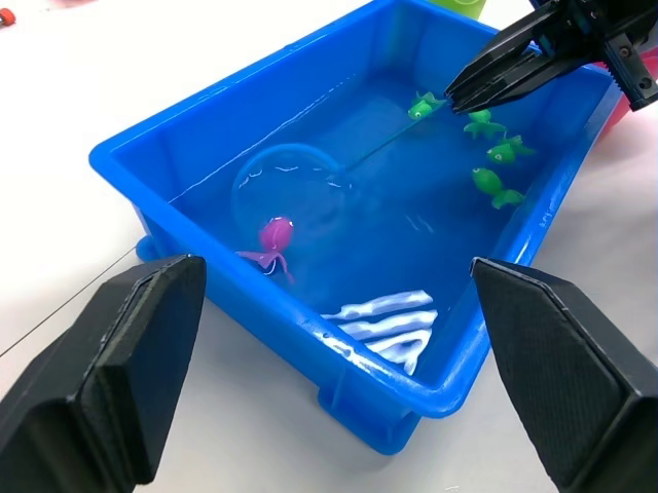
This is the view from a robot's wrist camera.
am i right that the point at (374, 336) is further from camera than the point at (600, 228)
Nope.
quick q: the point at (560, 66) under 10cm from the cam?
Nope.
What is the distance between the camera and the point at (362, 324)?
About 20.9cm from the camera.
